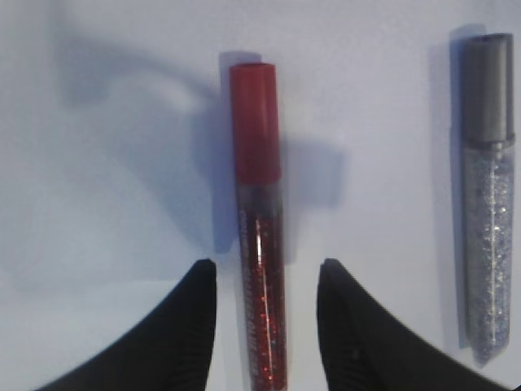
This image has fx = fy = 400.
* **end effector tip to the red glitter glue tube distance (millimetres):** 13
